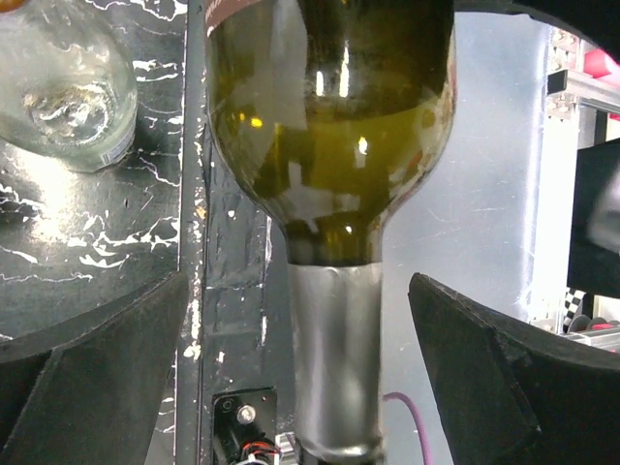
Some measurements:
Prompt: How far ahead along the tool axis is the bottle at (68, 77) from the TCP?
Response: The bottle at (68, 77): 8.6 centimetres.

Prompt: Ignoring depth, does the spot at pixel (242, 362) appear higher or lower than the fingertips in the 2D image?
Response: The spot at pixel (242, 362) is lower in the 2D image.

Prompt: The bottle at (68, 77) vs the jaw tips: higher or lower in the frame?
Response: The bottle at (68, 77) is higher in the frame.

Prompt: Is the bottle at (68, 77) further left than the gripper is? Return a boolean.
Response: True

